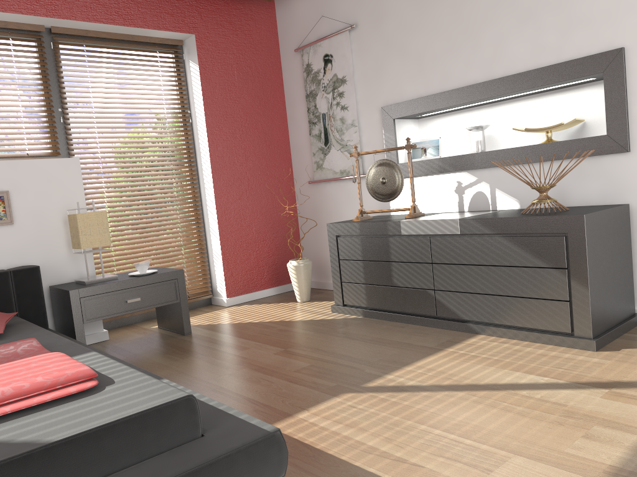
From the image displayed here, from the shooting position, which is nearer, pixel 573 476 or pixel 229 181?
pixel 573 476

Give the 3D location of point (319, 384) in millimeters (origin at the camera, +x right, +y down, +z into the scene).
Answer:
(4, 630, 2383)

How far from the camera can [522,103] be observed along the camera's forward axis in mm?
3391

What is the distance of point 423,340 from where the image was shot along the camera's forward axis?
113 inches

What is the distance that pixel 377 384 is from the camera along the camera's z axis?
90.9 inches

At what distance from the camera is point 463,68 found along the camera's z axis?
11.1ft

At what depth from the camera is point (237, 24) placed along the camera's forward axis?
4420 millimetres

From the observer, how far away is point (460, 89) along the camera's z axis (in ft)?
11.2

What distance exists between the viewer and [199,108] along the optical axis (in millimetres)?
4261

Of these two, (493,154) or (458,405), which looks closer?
(458,405)

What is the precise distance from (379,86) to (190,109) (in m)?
1.52

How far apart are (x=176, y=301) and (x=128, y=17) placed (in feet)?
6.62

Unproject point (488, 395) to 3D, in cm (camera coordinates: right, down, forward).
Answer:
(64, 59, 207)

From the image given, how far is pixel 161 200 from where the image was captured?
4187mm

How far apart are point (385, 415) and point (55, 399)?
1.09m

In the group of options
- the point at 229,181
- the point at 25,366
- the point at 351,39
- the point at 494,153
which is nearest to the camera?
the point at 25,366

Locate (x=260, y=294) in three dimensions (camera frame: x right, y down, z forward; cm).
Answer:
(-48, 46, 453)

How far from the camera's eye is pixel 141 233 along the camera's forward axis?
4.14 m

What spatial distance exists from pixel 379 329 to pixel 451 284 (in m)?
0.50

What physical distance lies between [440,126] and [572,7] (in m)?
1.18

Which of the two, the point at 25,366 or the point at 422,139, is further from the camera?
the point at 422,139

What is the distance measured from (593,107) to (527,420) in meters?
2.02

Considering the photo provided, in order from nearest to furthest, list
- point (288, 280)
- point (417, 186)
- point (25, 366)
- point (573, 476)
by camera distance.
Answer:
1. point (573, 476)
2. point (25, 366)
3. point (417, 186)
4. point (288, 280)
